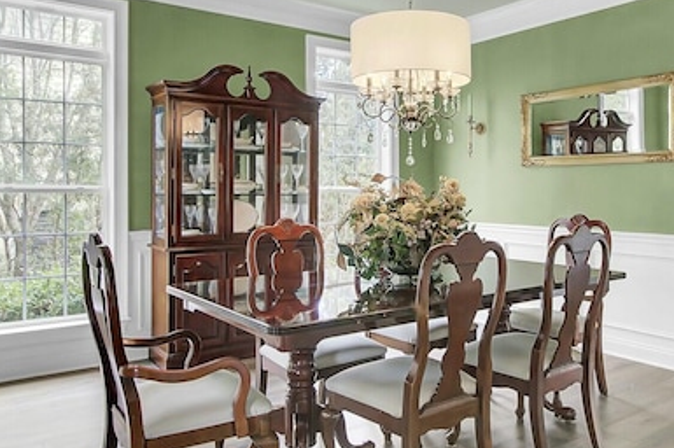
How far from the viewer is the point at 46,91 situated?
4.43 m

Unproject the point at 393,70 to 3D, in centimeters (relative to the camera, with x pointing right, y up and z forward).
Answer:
(26, 71, 300)

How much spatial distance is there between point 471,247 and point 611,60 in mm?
2902

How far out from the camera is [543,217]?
502 cm

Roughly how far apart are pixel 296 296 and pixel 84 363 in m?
2.36

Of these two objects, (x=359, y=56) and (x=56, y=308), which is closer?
(x=359, y=56)

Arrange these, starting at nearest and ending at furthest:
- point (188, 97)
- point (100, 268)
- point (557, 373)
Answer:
point (100, 268)
point (557, 373)
point (188, 97)

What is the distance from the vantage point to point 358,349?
3044 mm

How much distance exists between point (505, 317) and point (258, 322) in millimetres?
1747

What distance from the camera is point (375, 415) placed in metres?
2.42

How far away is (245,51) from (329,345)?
112 inches

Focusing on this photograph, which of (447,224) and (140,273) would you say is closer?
(447,224)

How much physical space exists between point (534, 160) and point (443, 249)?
3.15 metres

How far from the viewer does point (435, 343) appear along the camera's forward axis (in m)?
3.30

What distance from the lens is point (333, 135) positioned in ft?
18.6

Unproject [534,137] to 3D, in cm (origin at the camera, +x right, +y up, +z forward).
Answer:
(157, 69, 505)

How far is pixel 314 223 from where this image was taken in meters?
4.96

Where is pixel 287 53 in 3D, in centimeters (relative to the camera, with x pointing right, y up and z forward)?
(-38, 137, 529)

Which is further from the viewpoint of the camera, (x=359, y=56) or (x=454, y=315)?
(x=359, y=56)

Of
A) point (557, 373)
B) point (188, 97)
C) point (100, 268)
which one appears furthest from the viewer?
point (188, 97)

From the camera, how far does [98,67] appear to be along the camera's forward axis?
460cm

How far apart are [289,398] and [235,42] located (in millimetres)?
3332

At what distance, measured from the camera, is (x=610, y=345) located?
177 inches
